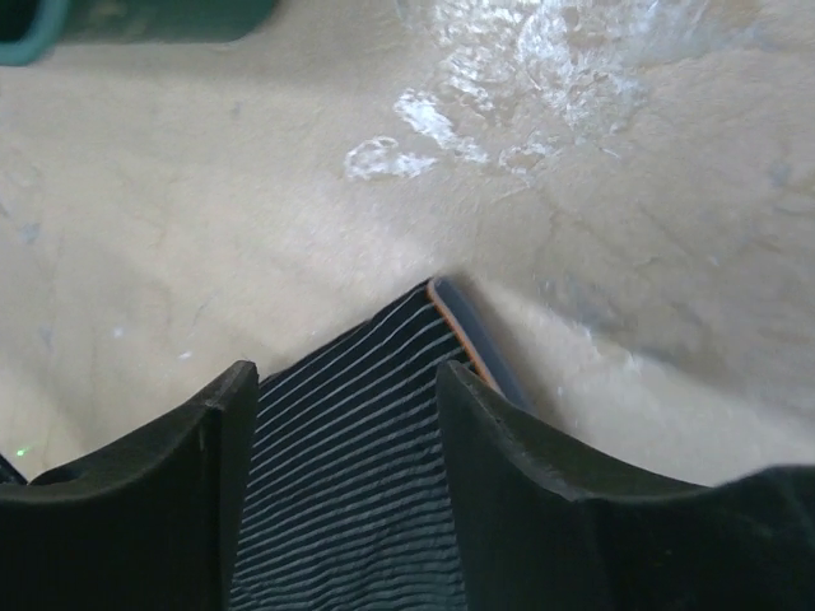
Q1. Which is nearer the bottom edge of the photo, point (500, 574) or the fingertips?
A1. point (500, 574)

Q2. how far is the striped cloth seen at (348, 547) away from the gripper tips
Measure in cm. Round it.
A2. 14 centimetres

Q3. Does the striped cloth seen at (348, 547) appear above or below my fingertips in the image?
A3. below

